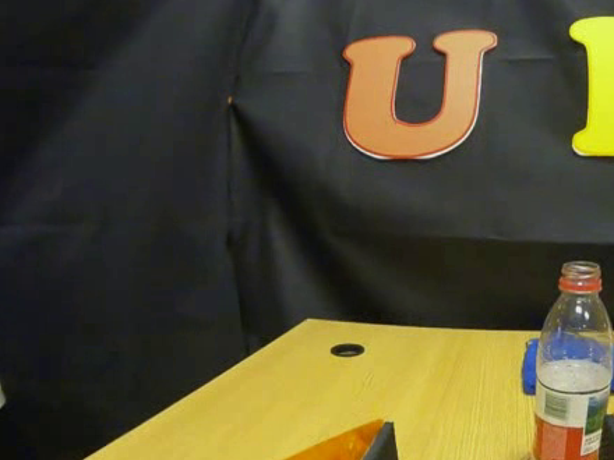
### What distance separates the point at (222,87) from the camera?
around 88.5 cm

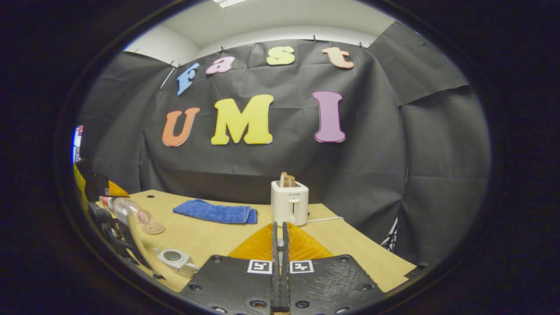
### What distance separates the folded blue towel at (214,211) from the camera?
around 56.3 cm

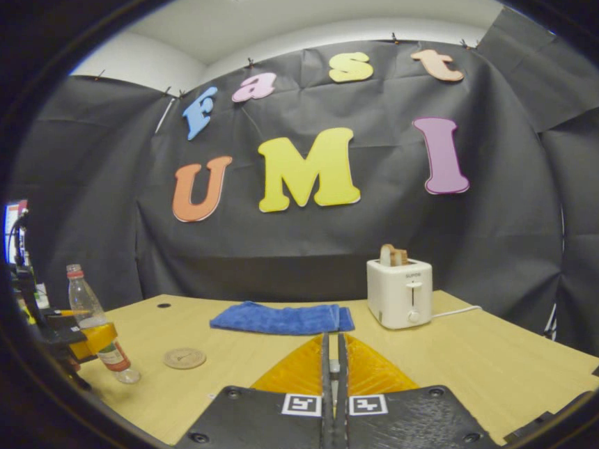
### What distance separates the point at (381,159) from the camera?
around 69.2 cm

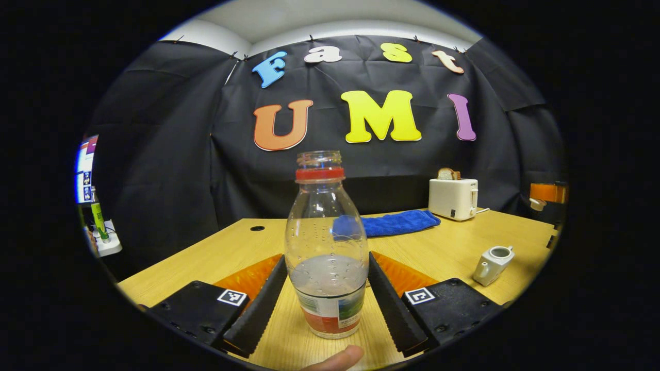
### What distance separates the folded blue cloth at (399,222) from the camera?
around 45.7 cm

